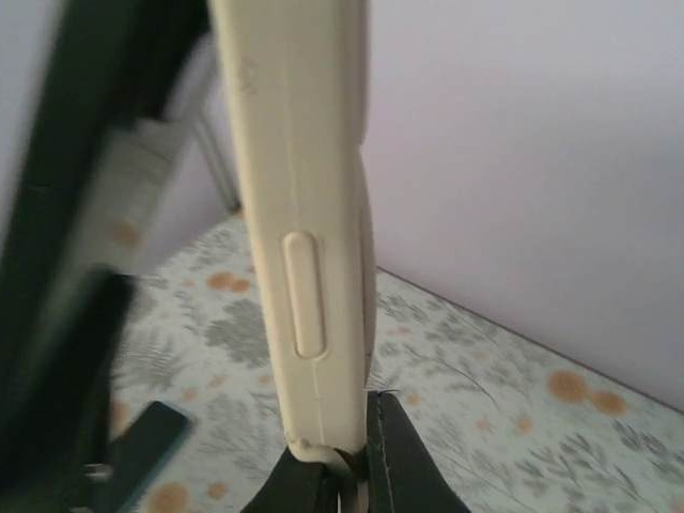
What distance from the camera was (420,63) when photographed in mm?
415

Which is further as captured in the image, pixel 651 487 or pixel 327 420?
pixel 651 487

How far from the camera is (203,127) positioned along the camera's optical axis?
0.78 m

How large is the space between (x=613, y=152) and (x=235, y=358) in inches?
18.63

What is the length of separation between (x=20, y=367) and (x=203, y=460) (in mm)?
445

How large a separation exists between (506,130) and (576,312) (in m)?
0.20

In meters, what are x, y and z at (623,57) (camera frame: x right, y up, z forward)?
(0.186, 0.132, 0.300)

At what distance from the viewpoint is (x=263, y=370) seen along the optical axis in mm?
571

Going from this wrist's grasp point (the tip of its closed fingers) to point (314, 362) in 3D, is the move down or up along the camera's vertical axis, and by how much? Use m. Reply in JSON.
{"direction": "up", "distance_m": 0.021}

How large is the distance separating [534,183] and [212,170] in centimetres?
59.8

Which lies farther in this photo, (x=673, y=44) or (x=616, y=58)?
(x=616, y=58)

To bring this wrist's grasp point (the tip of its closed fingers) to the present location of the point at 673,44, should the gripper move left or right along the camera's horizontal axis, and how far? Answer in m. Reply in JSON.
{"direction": "right", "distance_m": 0.201}

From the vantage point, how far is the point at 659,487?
39.7cm

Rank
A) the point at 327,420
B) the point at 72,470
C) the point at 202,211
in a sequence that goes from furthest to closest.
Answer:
the point at 202,211
the point at 72,470
the point at 327,420

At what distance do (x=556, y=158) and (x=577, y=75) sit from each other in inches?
2.80

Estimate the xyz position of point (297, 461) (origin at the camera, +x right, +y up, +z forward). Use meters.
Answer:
(-0.007, -0.030, 0.067)

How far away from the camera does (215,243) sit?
2.583ft

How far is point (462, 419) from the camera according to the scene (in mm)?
477

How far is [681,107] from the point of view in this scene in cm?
29.4

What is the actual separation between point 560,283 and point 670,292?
97 mm

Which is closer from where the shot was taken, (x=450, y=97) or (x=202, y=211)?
(x=450, y=97)

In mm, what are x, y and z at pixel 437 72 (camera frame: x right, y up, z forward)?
(85, 164, 407)

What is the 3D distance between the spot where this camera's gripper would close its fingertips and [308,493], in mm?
34

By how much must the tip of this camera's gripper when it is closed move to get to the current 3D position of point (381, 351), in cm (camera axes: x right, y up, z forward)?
(4.5, -8.1, 46.5)

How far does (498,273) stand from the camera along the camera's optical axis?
510 millimetres

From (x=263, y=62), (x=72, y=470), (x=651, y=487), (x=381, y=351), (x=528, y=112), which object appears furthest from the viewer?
(x=381, y=351)

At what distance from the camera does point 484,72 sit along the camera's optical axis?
14.83 inches
